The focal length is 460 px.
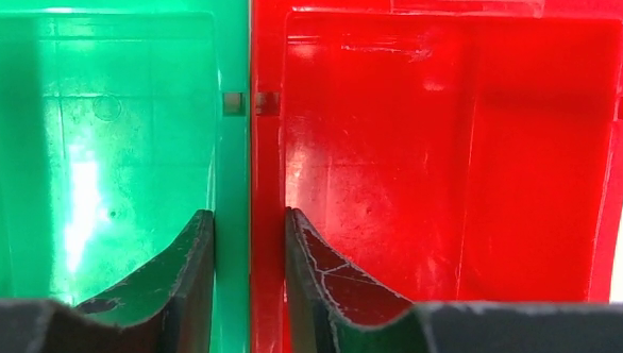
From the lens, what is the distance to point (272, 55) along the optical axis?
130mm

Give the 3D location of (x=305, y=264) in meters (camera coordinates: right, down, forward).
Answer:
(-0.002, 0.018, 0.097)

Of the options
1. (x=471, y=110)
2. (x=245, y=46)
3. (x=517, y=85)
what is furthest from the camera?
(x=471, y=110)

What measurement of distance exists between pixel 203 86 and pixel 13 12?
8.8cm

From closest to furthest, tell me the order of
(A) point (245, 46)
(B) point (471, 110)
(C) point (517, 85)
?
(A) point (245, 46) → (C) point (517, 85) → (B) point (471, 110)

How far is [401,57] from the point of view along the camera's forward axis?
20.1 centimetres

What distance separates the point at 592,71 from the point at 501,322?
0.153 m

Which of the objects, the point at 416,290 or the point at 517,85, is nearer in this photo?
the point at 517,85

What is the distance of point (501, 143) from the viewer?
0.202 metres

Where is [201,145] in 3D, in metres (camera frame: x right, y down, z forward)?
(-0.050, -0.014, 0.203)

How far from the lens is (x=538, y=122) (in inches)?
7.20

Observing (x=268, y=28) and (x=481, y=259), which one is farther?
(x=481, y=259)

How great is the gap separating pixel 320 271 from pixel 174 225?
135 mm

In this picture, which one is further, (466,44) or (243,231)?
(466,44)

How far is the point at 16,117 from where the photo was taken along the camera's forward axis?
17.7 cm

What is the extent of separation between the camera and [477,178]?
0.709 ft

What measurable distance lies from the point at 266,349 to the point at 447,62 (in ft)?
0.460

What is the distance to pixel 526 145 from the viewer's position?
190 mm

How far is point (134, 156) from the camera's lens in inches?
7.79

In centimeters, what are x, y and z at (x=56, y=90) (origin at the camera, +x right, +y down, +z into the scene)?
(-10.7, -3.6, 18.0)

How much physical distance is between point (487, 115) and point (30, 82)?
0.194 m

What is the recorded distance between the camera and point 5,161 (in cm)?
17.7

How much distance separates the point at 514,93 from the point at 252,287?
130 mm
